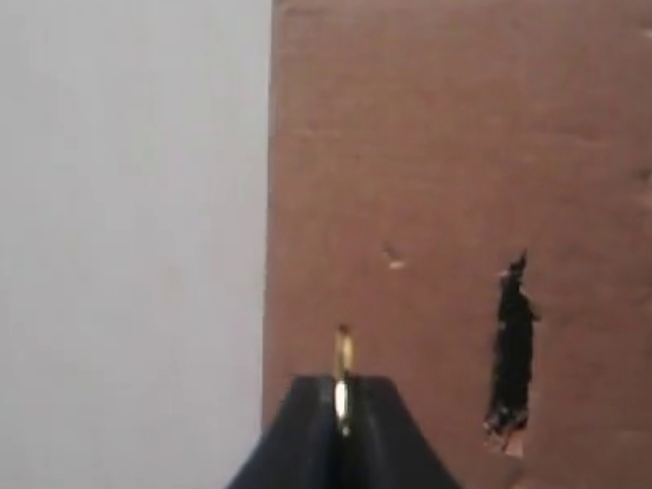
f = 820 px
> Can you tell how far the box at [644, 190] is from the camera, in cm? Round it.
Close to 17 cm.
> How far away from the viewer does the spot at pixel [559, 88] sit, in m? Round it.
The camera is 0.18 m from the spot at pixel [559, 88].
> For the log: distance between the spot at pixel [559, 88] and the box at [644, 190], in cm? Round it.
They're about 3 cm apart.
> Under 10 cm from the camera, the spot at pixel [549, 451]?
nope
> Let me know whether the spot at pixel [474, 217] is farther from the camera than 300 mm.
nope
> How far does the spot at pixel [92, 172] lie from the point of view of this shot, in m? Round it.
The spot at pixel [92, 172] sits about 0.38 m away.
